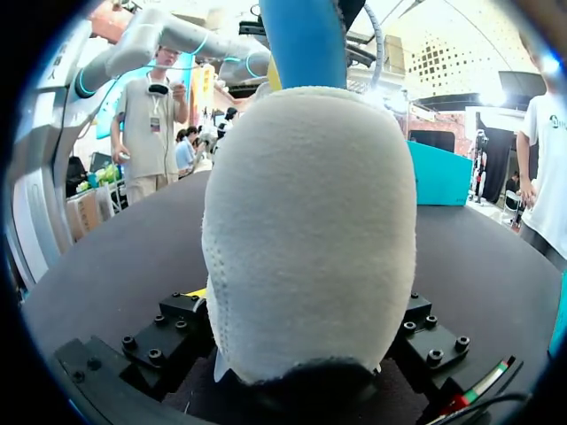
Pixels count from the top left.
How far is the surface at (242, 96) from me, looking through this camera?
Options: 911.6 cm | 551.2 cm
551.2 cm
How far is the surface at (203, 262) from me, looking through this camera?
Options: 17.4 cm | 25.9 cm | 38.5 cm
17.4 cm
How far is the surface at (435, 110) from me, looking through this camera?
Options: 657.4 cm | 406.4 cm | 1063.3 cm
406.4 cm
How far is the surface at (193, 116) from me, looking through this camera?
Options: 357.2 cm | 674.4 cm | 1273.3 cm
357.2 cm
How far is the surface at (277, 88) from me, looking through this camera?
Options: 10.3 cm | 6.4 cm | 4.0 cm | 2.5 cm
10.3 cm
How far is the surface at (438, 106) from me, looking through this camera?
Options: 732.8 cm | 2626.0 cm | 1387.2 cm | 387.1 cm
387.1 cm
